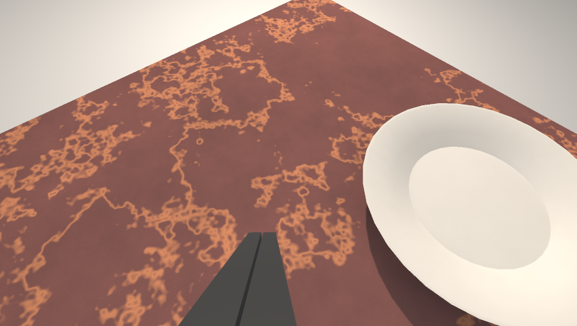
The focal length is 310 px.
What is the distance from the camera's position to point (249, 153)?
287 mm

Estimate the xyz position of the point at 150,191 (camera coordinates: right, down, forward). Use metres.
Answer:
(-0.117, 0.025, 0.260)

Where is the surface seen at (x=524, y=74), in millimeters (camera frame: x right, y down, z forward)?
(1197, -449, 1553)

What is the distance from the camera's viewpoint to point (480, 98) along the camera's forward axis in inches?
13.54

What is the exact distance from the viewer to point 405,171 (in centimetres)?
27.5

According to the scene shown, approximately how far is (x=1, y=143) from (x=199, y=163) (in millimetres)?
184

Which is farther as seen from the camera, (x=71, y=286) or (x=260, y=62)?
(x=260, y=62)

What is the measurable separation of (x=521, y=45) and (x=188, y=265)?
2.13 meters

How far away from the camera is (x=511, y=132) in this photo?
296 mm

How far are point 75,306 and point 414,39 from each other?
73.73 inches

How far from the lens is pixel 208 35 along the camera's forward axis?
5.342 feet

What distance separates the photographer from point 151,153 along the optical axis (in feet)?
0.93

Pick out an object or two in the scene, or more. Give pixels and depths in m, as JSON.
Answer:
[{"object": "plate", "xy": [478, 211], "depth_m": 0.258}]

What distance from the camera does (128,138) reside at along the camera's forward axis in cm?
29.2

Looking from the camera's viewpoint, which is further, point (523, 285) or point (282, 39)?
point (282, 39)

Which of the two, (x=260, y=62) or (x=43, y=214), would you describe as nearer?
(x=43, y=214)

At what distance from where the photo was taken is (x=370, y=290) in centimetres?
22.2

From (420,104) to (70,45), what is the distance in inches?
70.91
